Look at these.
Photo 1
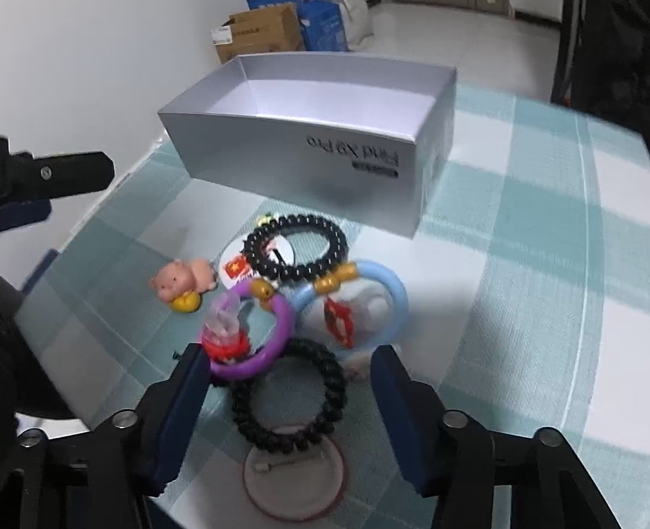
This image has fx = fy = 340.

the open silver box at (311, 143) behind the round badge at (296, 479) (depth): 0.05 m
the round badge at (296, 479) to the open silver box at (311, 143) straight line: 0.15 m
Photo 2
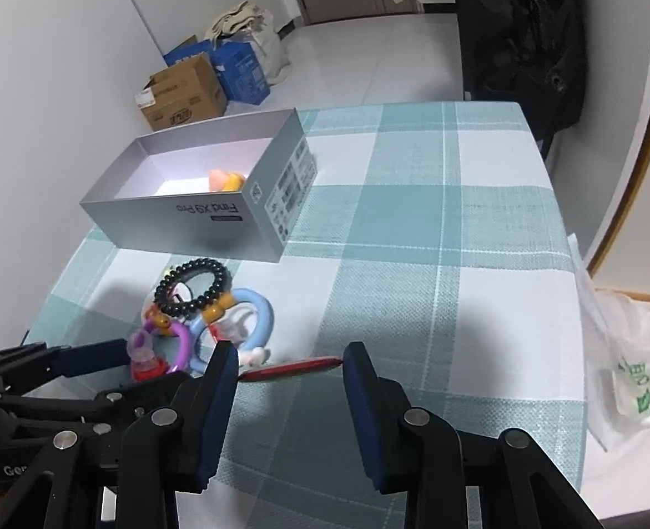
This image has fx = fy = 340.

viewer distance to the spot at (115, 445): 0.06 m
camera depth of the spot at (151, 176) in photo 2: 0.32 m
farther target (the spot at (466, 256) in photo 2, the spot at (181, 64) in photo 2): The spot at (181, 64) in photo 2
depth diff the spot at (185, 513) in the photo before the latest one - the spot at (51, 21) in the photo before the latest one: -0.38 m
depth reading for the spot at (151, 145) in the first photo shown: 0.96 m
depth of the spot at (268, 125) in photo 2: 0.25 m
